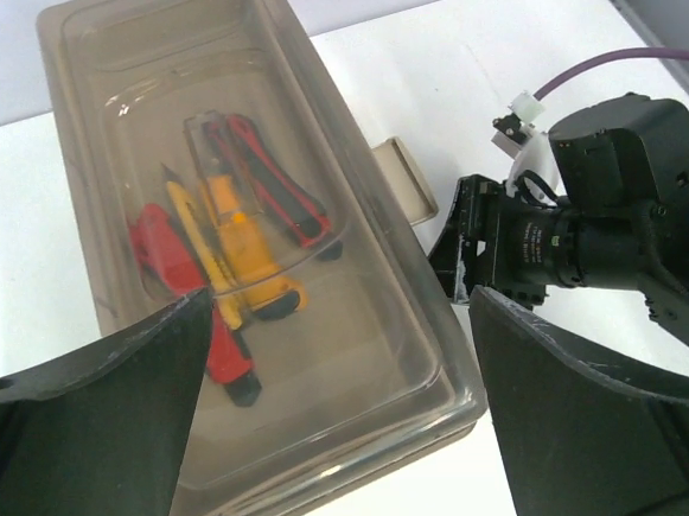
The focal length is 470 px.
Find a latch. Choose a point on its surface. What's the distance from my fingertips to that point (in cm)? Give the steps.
Where the fingertips would meet: at (338, 296), depth ≈ 14.9 cm
Latch: at (403, 180), depth ≈ 50.4 cm
Ahead = object depth - fingertip depth = 50.4 - 14.9 = 35.5 cm
Right of the fingertips ≈ 6.7 cm
Down from the fingertips ≈ -8.4 cm
Distance = √(ahead² + right² + down²) = √(35.5² + 6.7² + (-8.4)²) = 37.1 cm
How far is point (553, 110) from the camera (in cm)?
57.0
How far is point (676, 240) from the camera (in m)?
0.239
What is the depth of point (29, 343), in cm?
46.6
